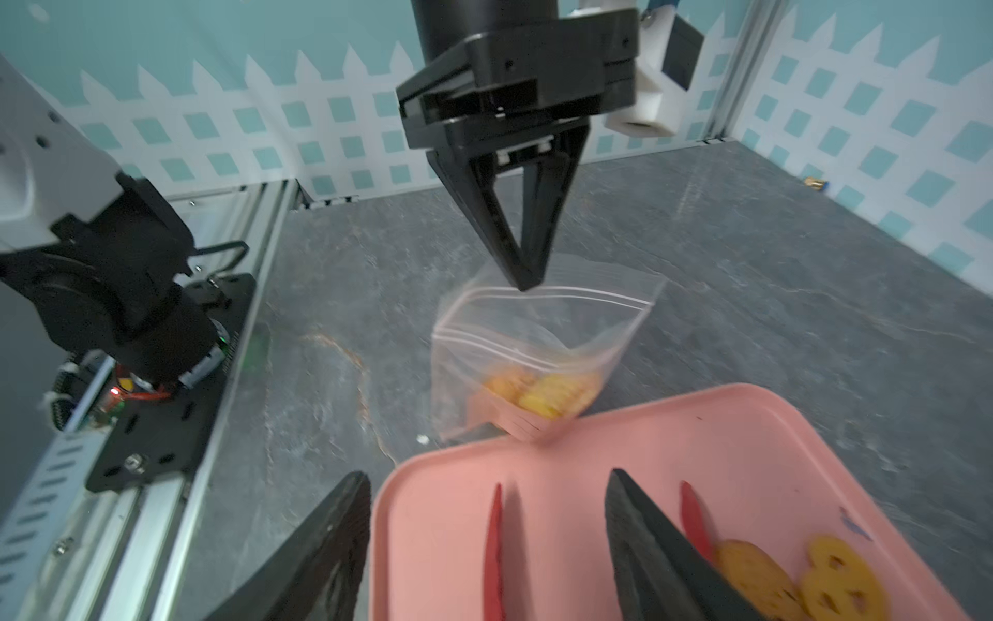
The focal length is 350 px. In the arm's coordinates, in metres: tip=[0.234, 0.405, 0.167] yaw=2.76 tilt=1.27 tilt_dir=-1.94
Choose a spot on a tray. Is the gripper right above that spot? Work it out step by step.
Tray: pixel (645, 442)
Where the gripper would land: (495, 596)
Offset right in the image ≈ 0.109 m
Offset up in the image ≈ 0.085 m
Image right, in the arm's axes = (cos(yaw), sin(yaw)) = (cos(2.76), sin(2.76)) = (-0.928, 0.372)
Image up, in the arm's axes = (-sin(yaw), cos(yaw)) = (-0.372, -0.928)
Move = offset right * image right + offset up * image up = 0.109 * (-0.928, 0.372) + 0.085 * (-0.372, -0.928) = (-0.133, -0.038) m
Target = tip + move = (0.234, 0.405) + (-0.133, -0.038) = (0.101, 0.367) m
Length of the move = sqrt((-0.133)^2 + (-0.038)^2) = 0.138 m
Lined up (within 0.02 m)? 0.138 >= 0.02, so no
